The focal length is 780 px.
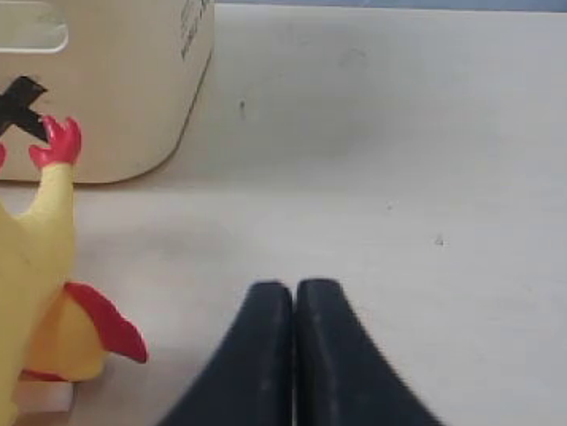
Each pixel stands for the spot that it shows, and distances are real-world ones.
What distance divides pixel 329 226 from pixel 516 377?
0.127m

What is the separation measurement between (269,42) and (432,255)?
0.269 meters

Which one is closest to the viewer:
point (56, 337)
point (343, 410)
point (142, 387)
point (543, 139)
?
point (343, 410)

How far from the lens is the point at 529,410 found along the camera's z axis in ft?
1.096

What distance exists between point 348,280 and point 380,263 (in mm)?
21

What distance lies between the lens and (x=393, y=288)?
390 millimetres

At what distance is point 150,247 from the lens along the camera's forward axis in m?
0.415

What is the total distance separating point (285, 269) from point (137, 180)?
0.379 feet

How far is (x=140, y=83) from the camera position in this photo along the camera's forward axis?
1.369 ft

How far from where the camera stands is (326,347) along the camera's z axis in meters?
0.096

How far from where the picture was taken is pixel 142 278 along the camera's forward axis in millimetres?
396

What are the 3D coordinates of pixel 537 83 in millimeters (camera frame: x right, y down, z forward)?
(182, -92, 552)

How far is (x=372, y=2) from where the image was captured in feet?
2.594

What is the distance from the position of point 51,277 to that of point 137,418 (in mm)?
77

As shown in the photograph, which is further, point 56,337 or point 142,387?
point 142,387

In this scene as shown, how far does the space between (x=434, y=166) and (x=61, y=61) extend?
22.4 cm

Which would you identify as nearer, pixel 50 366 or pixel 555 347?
pixel 50 366

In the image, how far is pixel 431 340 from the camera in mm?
364

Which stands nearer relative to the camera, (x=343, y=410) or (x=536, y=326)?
(x=343, y=410)

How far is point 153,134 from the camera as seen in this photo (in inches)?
17.55

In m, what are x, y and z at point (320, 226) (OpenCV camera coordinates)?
(0.020, 0.007, 0.427)

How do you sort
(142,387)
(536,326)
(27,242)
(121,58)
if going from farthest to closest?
(121,58) > (536,326) > (142,387) > (27,242)

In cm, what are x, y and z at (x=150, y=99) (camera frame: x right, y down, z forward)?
(-7.4, -6.3, 42.9)
